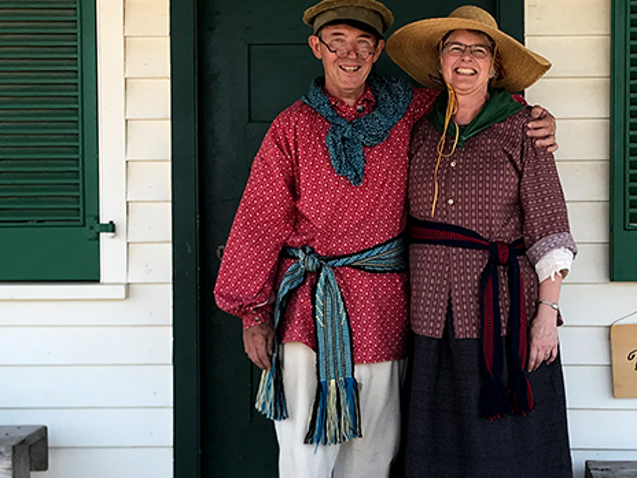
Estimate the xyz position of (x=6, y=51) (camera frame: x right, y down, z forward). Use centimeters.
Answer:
(-101, -61, 355)

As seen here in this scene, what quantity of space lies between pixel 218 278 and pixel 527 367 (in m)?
0.94

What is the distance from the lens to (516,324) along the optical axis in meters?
2.99

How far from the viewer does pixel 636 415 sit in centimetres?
343

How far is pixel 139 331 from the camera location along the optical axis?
358cm

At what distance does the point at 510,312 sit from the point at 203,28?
4.70ft

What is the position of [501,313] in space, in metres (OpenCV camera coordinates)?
(0.52, 0.21, 3.00)

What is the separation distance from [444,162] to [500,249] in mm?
294

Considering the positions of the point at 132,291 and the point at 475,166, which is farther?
the point at 132,291

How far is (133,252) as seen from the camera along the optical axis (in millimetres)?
3575

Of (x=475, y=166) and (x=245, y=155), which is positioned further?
(x=245, y=155)

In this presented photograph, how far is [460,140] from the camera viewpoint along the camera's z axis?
3.01 meters

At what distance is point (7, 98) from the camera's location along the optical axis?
3557mm

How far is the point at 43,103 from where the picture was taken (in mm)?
3549

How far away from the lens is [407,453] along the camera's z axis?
3.11 metres

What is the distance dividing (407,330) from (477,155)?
558mm

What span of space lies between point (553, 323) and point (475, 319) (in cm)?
22

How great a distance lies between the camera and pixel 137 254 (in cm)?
357

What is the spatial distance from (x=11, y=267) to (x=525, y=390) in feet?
5.65

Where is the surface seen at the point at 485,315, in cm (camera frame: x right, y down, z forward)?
(47, 21, 298)
